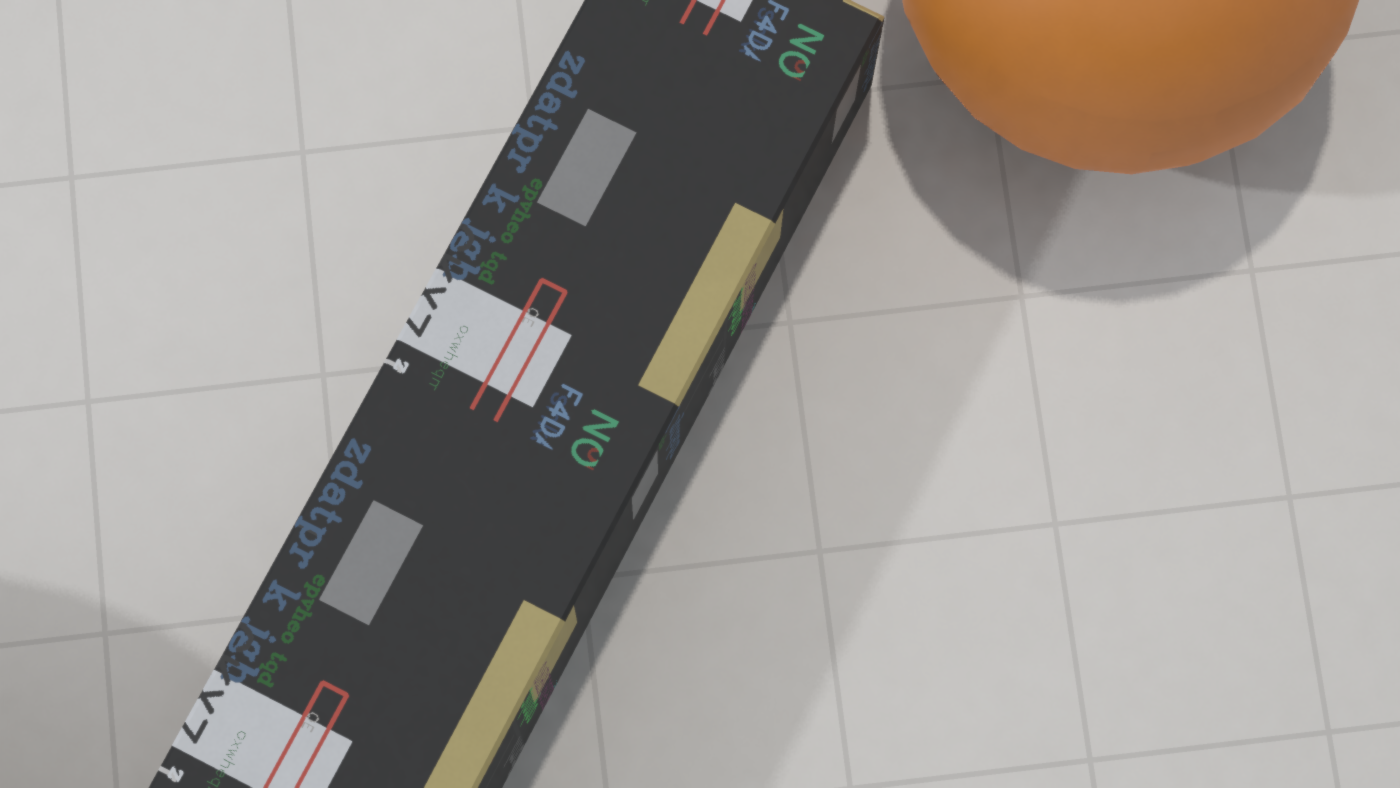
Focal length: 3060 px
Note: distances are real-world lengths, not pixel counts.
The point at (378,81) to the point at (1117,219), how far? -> 0.137 metres
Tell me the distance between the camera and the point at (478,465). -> 0.503 metres
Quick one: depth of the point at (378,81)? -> 0.558 metres
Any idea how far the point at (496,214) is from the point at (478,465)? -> 0.043 metres
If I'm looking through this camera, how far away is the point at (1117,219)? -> 0.553 metres
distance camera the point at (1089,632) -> 0.535 metres
